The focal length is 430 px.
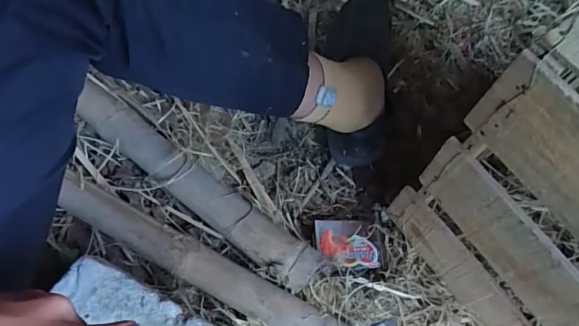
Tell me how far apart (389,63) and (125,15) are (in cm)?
48.6

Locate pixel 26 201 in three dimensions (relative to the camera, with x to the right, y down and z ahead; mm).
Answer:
(-183, 27, 300)

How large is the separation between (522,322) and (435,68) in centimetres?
41.5

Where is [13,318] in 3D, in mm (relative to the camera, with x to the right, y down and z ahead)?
(-140, 79, 218)

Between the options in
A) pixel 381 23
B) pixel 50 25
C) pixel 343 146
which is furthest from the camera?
pixel 381 23

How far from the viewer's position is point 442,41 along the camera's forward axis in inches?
29.28

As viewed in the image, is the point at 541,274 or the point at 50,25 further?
the point at 541,274

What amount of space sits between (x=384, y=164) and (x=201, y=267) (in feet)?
0.97

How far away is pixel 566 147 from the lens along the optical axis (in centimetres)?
29.4

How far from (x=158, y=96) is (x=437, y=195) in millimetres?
397

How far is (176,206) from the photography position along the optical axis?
0.57 metres

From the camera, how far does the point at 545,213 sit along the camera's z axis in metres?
0.57

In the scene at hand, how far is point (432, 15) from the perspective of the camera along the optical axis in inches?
29.84

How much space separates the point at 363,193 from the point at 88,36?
16.76 inches

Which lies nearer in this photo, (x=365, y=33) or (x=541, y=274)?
(x=541, y=274)

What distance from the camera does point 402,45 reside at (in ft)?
2.36

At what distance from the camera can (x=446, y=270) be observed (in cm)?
53.0

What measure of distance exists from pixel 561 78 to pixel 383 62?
0.45 meters

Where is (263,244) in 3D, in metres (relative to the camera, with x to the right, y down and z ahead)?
(-0.031, 0.098, 0.517)

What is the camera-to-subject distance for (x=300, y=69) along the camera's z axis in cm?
46.6

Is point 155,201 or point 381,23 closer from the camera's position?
point 155,201

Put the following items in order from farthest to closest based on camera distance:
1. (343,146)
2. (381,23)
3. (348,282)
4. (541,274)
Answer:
(381,23)
(343,146)
(348,282)
(541,274)

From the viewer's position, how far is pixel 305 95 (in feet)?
1.61
